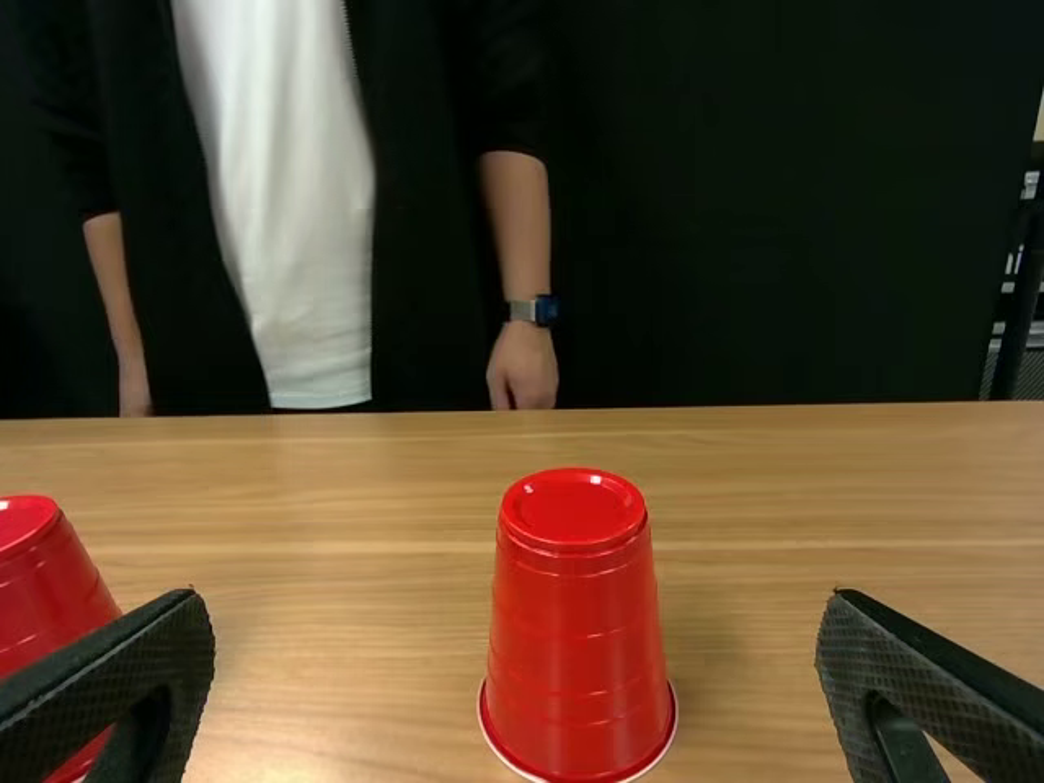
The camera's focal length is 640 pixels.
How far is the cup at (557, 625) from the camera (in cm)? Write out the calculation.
Real size ≈ 7.2 cm
Edges: (491, 625), (659, 625)
Apparent size = 659 − 491 = 168 px
Distance = focal length × real size / apparent size = 640 × 7.2 / 168 = 27.4 cm
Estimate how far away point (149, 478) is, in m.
0.55
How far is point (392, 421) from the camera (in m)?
0.64
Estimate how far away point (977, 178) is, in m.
0.79
